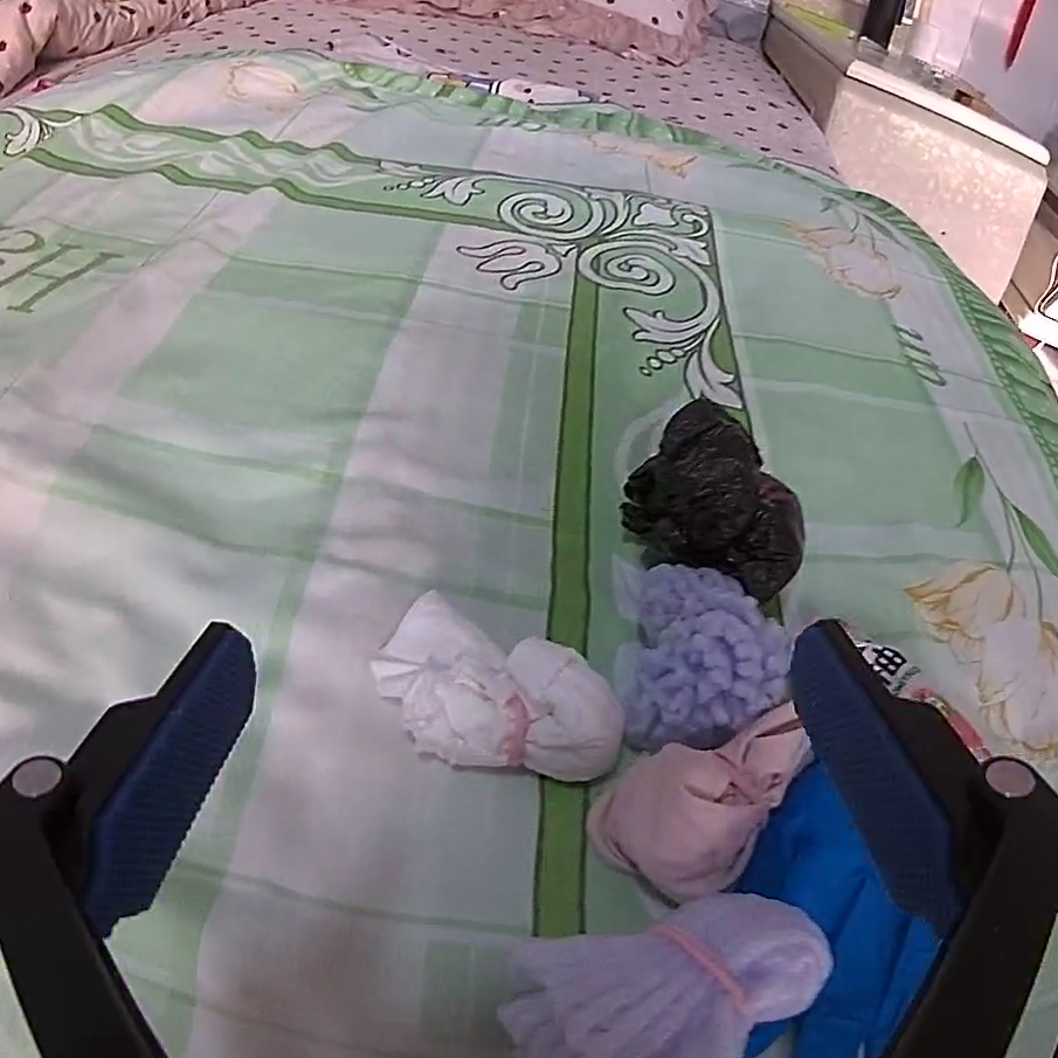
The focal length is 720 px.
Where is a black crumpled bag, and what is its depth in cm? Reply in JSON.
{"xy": [711, 502], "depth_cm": 26.5}
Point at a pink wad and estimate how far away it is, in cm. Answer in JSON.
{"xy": [698, 818], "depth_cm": 17.6}
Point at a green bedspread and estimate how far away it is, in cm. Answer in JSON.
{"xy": [244, 416], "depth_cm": 31.8}
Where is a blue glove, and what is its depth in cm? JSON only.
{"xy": [835, 908], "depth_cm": 16.5}
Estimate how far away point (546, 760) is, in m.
0.209
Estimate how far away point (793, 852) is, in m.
0.181
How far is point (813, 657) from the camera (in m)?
0.107
